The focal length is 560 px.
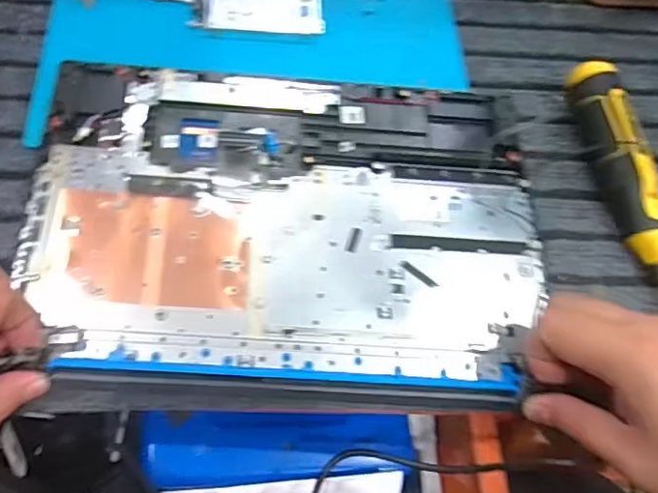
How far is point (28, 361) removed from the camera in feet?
1.015

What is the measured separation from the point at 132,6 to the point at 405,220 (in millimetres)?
296

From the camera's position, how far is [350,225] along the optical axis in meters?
0.395

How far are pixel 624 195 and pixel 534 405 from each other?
182 millimetres

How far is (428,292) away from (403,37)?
0.798ft

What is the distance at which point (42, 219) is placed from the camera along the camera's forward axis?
354mm

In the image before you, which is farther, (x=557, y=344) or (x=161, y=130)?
(x=161, y=130)

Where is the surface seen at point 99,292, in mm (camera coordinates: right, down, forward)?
(-148, 29, 343)

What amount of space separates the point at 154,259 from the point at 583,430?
0.272 meters

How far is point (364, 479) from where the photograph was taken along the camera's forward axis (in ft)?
1.260

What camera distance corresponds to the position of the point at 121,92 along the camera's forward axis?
1.337 ft

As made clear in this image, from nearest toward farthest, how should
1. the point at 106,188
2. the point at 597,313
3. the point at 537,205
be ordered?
the point at 597,313 < the point at 106,188 < the point at 537,205

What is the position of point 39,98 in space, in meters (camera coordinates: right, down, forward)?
(-0.223, -0.114, 0.405)

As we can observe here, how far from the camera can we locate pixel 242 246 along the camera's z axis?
0.372m

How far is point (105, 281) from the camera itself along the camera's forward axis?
13.66 inches

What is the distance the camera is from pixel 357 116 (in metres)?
0.439

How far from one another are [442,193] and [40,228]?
283 mm

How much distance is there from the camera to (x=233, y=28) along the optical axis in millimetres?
470

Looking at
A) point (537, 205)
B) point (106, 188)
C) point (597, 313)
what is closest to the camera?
point (597, 313)

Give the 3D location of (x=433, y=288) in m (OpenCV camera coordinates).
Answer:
(0.067, 0.028, 0.387)

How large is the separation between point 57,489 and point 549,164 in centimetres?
43.8

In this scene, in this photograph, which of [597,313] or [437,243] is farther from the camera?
[437,243]

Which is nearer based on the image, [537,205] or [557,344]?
[557,344]
